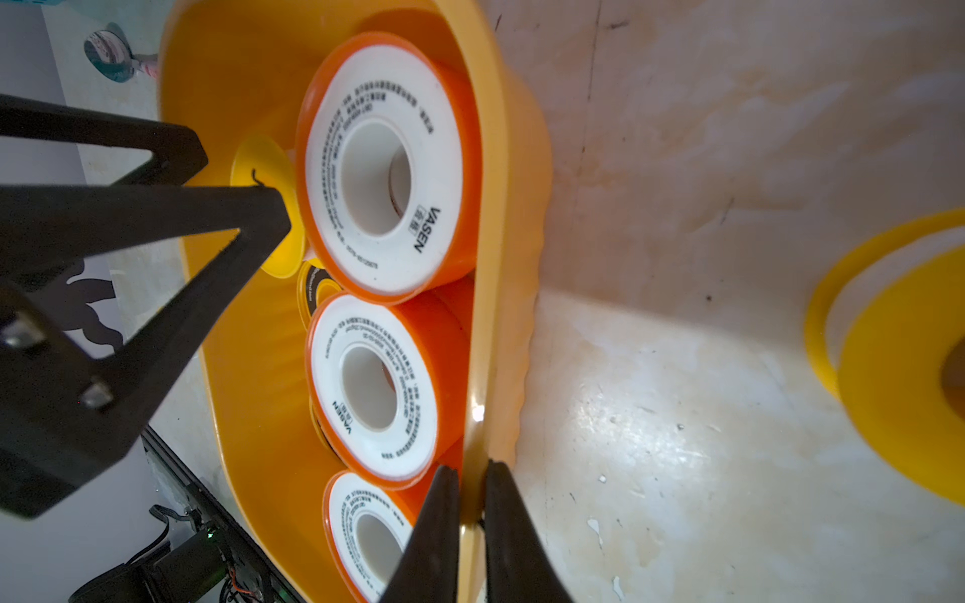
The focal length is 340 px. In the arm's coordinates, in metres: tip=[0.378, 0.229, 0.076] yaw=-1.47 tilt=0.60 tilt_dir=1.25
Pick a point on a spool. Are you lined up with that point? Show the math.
Spool: pixel (387, 136)
Where the gripper would land, going straight down: (474, 485)
Offset right in the image ≈ -0.044 m
Offset up in the image ≈ 0.092 m
Image right, in the arm's axes = (cos(yaw), sin(yaw)) = (cos(-1.47), sin(-1.47)) = (0.101, -0.995)
Image up, in the arm's axes = (-sin(yaw), cos(yaw)) = (0.995, 0.101)
Move = offset right * image right + offset up * image up = -0.044 * (0.101, -0.995) + 0.092 * (0.995, 0.101) = (0.087, 0.053) m
Target = tip + move = (0.378, 0.229) + (0.087, 0.053) = (0.465, 0.282) m
Length of the move = sqrt(0.087^2 + 0.053^2) = 0.102 m
Lined up (within 0.02 m)? 0.102 >= 0.02, so no
